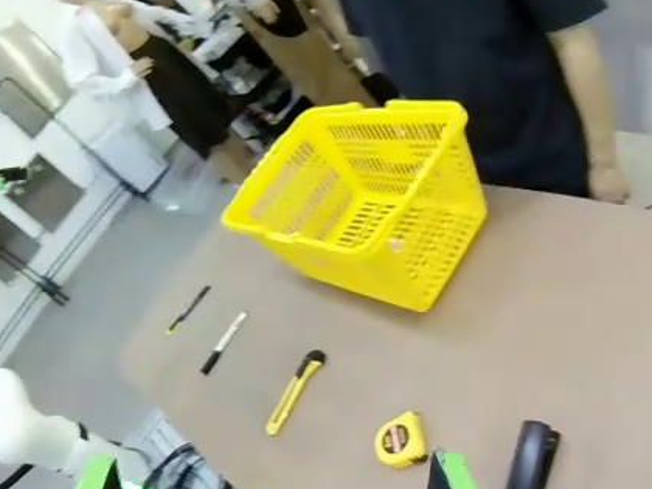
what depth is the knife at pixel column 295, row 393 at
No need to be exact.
0.8 m

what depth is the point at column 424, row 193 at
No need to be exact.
0.7 m

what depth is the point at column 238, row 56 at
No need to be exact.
3.5 m

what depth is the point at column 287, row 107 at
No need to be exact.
3.3 m

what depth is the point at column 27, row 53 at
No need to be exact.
3.9 m

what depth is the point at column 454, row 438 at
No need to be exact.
0.6 m

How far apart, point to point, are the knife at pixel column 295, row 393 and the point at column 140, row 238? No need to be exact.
3.4 m

